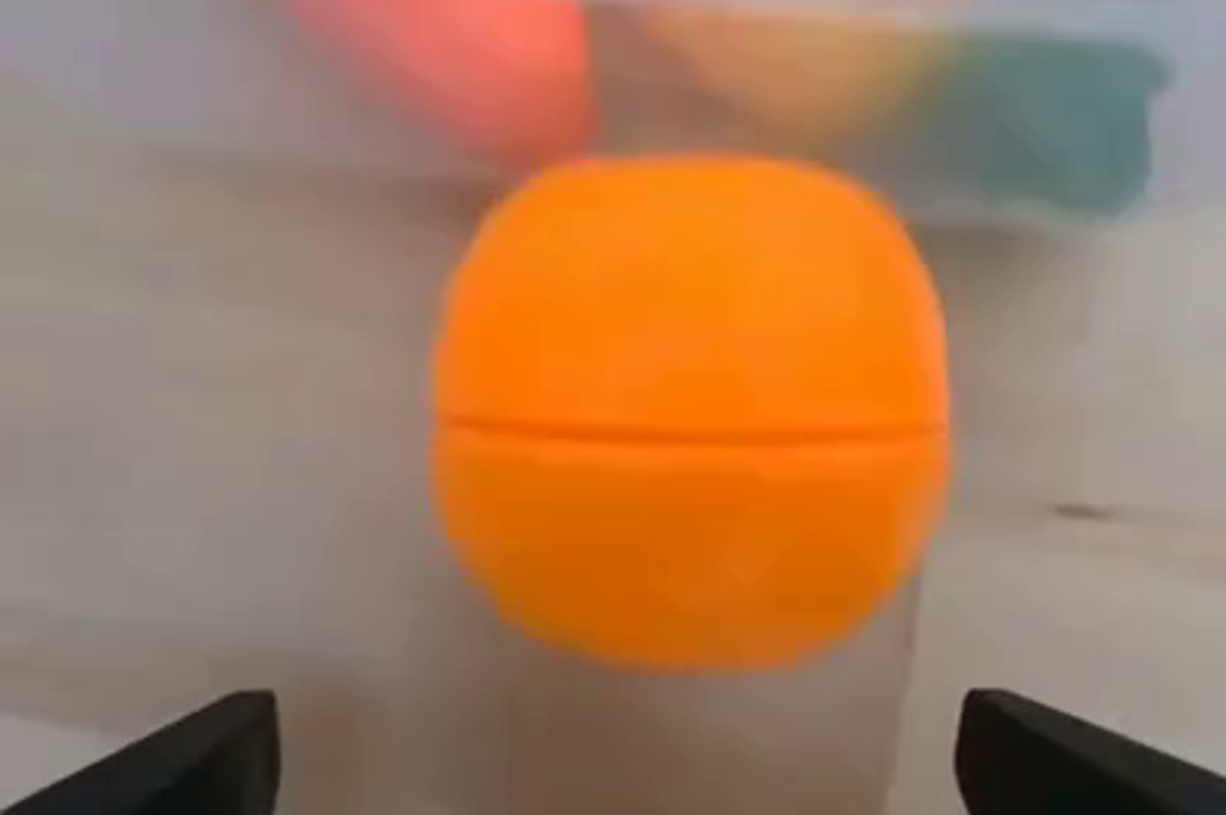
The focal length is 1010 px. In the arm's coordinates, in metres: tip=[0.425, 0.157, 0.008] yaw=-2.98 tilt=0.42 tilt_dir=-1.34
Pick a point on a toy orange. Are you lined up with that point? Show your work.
Toy orange: pixel (695, 393)
Spot straight below the gripper: (628, 713)
Gap right in the image ≈ 0.003 m
Gap up in the image ≈ 0.031 m
Image right, in the arm's axes = (cos(yaw), sin(yaw)) = (cos(-2.98), sin(-2.98)) = (-0.987, -0.161)
Image up, in the arm's axes = (-sin(yaw), cos(yaw)) = (0.161, -0.987)
Move = gap right · image right + gap up · image up = 0.003 · (-0.987, -0.161) + 0.031 · (0.161, -0.987) = (0.002, -0.031) m
Goal = tip + move = (0.425, 0.157) + (0.002, -0.031) = (0.427, 0.126) m
Length of the move = √(0.002² + (-0.031)²) = 0.031 m
Lined up (within 0.02 m)? 0.031 ≥ 0.02, so no
